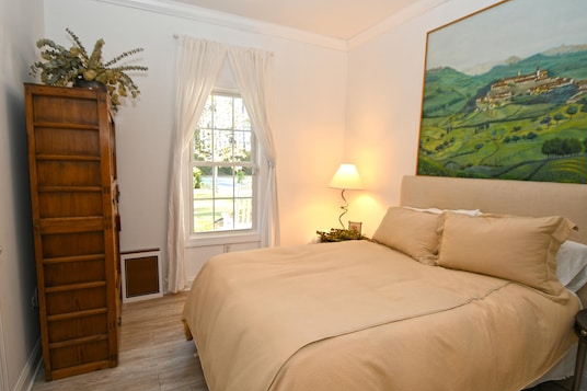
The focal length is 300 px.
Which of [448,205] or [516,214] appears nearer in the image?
[516,214]

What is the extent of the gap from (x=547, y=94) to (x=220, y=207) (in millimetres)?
3050

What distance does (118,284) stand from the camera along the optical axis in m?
2.60

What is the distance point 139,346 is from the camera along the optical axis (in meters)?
2.21

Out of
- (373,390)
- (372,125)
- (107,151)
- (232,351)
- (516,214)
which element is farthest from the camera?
(372,125)

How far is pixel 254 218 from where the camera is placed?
3.68 m

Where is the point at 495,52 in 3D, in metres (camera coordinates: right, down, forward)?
(1.58, -1.13, 2.42)

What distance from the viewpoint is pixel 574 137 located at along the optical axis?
2.02 meters

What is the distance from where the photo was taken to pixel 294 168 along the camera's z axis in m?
3.76

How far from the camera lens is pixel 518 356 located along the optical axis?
57.8 inches

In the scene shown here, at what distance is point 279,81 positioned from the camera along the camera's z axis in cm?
356

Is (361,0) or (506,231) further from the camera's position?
(361,0)

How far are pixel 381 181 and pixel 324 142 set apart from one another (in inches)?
36.9

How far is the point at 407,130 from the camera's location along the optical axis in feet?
10.2

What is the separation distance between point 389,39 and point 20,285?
387cm

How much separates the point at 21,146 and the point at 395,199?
3248 millimetres

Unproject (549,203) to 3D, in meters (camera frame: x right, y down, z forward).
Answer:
(1.69, 0.05, 2.04)

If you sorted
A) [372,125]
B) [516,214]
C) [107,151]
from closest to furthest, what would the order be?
1. [107,151]
2. [516,214]
3. [372,125]

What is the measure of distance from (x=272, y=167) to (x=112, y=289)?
83.3 inches

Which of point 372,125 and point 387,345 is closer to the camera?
point 387,345

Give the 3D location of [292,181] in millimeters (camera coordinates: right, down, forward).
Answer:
(-17, -181, 3768)

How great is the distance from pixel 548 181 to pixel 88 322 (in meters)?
3.26

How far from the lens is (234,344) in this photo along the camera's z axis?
4.34 ft
